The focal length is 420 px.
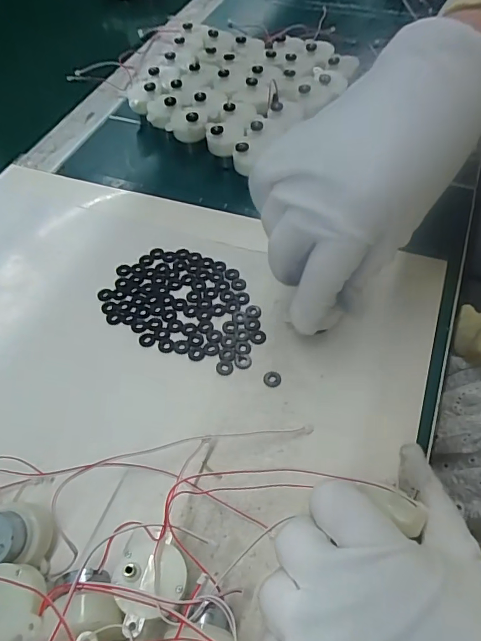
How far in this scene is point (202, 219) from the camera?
35.3 cm

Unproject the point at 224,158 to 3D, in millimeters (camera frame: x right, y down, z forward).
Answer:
(-14, -133, 388)

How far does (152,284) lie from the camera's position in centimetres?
30.9

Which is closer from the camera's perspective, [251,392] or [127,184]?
[251,392]

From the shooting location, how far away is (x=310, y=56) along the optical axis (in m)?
0.46

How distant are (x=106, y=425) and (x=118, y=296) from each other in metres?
0.10

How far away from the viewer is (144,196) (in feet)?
1.22

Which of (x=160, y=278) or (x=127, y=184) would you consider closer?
(x=160, y=278)

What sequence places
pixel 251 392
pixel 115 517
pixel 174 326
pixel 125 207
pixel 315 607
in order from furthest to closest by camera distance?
1. pixel 125 207
2. pixel 174 326
3. pixel 251 392
4. pixel 115 517
5. pixel 315 607

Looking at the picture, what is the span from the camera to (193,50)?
0.47 metres

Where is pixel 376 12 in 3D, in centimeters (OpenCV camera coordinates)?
(16.5, -36.2, 57.8)

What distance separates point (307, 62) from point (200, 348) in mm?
329

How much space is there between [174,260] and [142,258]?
0.03 meters

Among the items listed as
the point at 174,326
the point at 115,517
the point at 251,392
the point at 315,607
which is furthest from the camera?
the point at 174,326

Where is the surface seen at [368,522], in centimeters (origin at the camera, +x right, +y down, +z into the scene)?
(5.4, 8.5, 16.3)

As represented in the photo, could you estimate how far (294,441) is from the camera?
229 mm

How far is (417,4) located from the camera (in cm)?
58.8

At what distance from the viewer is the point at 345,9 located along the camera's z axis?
22.91 inches

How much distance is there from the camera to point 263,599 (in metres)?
0.16

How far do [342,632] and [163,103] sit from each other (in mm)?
416

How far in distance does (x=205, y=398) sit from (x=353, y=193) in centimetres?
13.6

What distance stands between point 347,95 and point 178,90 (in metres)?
0.25

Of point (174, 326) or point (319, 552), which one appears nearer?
point (319, 552)
